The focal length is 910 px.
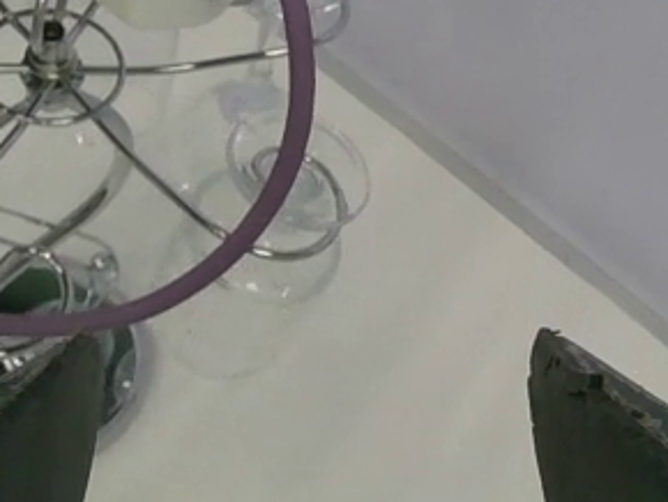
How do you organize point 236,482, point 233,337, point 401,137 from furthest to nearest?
point 401,137 > point 233,337 > point 236,482

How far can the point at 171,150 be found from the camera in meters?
0.724

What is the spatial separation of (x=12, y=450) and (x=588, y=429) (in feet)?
0.232

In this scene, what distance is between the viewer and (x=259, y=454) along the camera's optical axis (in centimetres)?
62.9

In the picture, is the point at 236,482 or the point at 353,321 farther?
the point at 353,321

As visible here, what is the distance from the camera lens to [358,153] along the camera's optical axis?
77.9cm

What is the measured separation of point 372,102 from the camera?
0.812 metres

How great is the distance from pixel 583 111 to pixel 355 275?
22.3 centimetres

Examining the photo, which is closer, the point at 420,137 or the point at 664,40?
the point at 664,40

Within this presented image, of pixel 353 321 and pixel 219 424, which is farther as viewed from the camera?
pixel 353 321

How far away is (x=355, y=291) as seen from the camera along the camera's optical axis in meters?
0.714

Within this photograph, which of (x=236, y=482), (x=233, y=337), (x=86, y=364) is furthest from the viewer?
(x=233, y=337)

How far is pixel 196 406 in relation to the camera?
2.077 feet

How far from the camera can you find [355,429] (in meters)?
0.659

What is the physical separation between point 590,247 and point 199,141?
35.4 cm

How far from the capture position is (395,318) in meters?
0.711

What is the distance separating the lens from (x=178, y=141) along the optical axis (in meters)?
0.731

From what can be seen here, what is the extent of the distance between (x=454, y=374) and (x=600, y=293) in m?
0.169

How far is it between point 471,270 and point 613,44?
0.214 m

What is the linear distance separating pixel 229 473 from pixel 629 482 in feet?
1.780

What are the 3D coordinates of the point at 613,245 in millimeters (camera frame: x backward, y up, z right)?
(-785, 5, 244)

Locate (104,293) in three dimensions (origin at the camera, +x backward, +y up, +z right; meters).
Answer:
(-0.647, -0.030, -0.164)

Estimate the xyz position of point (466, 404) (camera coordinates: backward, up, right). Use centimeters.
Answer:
(-69.4, -11.7, 10.2)
